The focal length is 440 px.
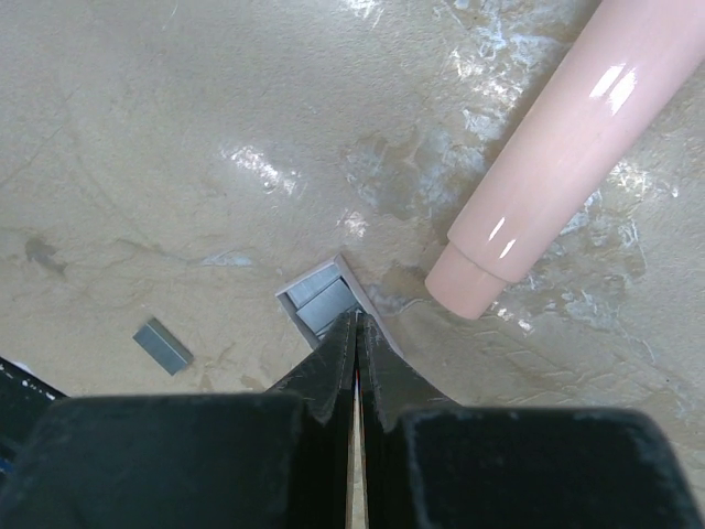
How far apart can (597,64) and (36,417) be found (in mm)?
299

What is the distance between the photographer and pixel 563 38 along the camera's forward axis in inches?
5.75

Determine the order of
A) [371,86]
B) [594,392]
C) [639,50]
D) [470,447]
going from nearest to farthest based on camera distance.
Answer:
[470,447] < [639,50] < [371,86] < [594,392]

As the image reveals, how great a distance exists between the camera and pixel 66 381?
0.736 feet

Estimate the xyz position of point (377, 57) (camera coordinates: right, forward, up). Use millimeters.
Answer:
(6, 156, 77)

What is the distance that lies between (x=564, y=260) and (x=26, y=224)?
0.24 metres

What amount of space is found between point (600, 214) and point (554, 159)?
44mm

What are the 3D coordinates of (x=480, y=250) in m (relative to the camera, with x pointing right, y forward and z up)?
(0.040, 0.144, 0.007)

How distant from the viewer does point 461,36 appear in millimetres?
150

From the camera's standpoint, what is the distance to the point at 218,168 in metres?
0.18

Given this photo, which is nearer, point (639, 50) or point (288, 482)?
point (288, 482)

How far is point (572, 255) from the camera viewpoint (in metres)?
0.17

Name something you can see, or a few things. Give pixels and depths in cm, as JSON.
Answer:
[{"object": "small open tray", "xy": [289, 299], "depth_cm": 19.0}, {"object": "pink handle", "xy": [551, 154], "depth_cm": 13.3}]

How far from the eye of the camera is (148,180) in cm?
18.3

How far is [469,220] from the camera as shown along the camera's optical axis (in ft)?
0.48

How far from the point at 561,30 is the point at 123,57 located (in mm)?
163

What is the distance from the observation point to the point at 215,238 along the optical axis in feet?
0.61

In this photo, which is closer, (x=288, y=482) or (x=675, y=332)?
(x=288, y=482)
